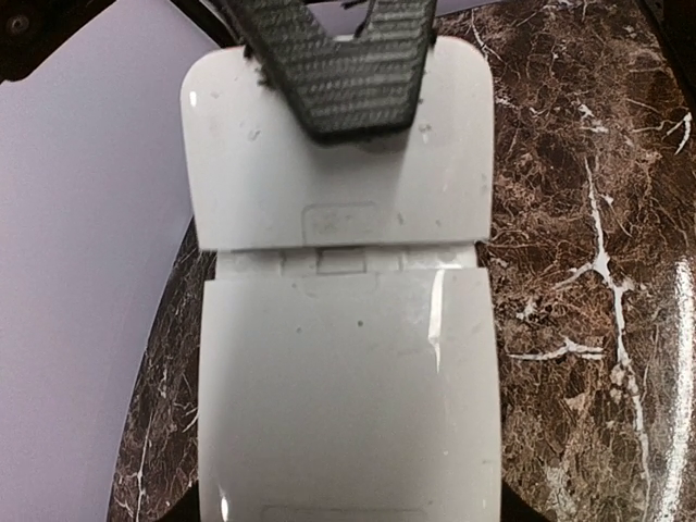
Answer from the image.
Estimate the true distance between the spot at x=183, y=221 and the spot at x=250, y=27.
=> About 652 mm
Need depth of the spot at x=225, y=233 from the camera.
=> About 65 mm
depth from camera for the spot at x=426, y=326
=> About 62 mm
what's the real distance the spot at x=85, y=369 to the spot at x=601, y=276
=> About 666 mm
